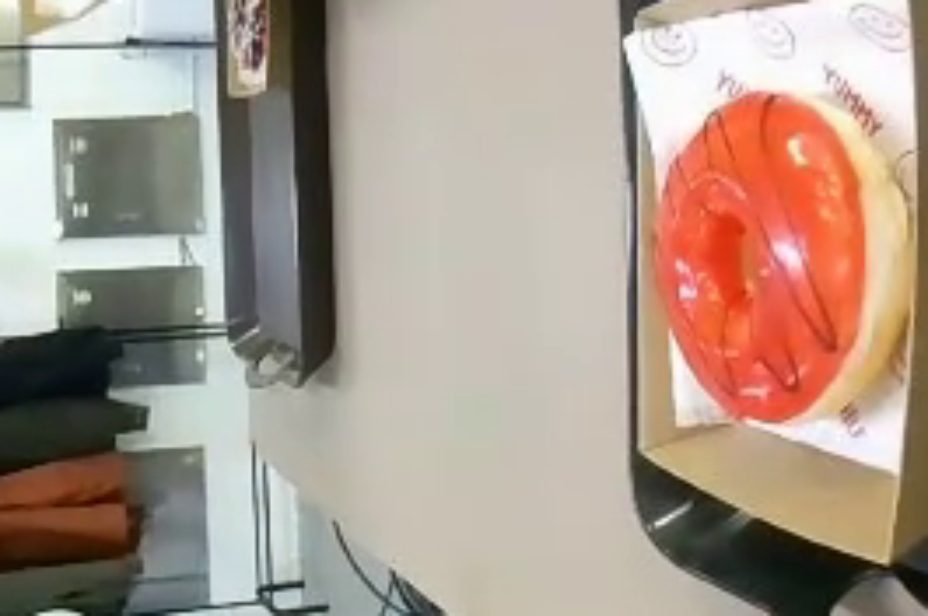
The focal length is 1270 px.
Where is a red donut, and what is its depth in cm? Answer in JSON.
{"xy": [779, 250], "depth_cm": 31.8}
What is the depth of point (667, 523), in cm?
41.8
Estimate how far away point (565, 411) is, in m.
0.547
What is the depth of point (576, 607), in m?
0.543
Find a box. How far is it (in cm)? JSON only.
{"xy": [849, 505], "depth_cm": 31.2}
